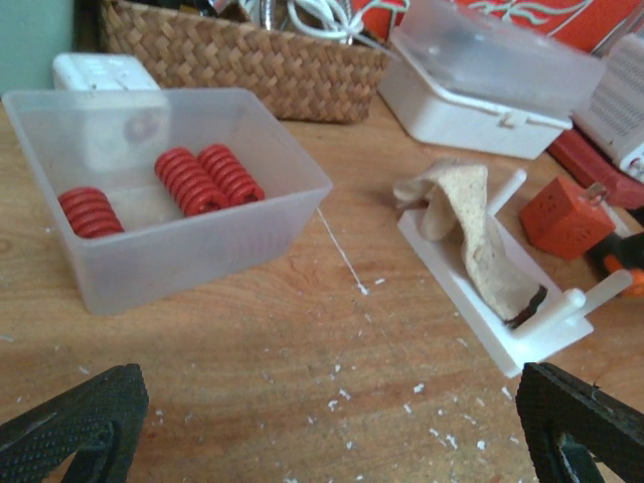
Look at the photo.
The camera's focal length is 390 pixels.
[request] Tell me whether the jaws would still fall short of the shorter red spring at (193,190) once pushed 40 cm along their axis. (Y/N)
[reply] N
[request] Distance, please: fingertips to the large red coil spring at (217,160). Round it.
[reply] 0.22 m
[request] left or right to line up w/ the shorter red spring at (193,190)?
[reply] left
